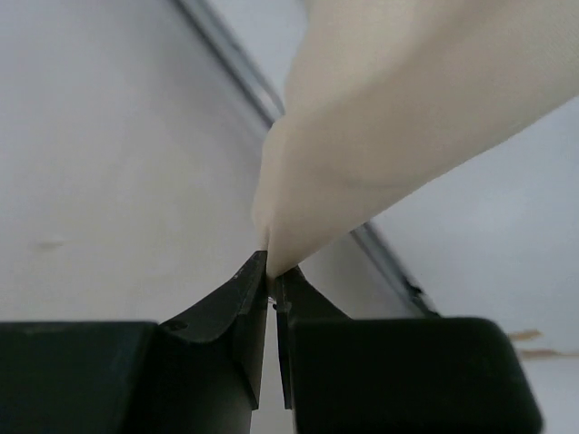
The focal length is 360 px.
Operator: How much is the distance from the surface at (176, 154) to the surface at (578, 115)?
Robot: 25.4 cm
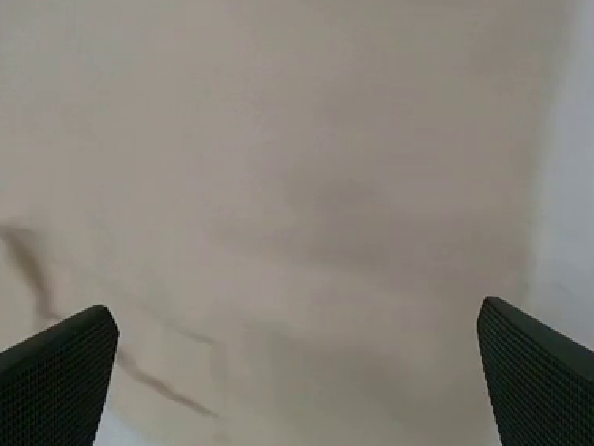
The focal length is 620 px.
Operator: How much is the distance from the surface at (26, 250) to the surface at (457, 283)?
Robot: 28.8 cm
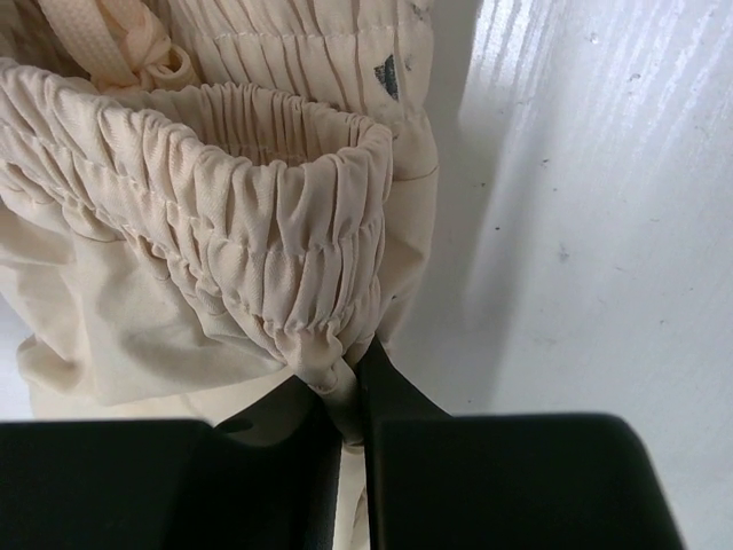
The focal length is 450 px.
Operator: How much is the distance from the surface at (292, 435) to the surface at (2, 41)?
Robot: 15.7 cm
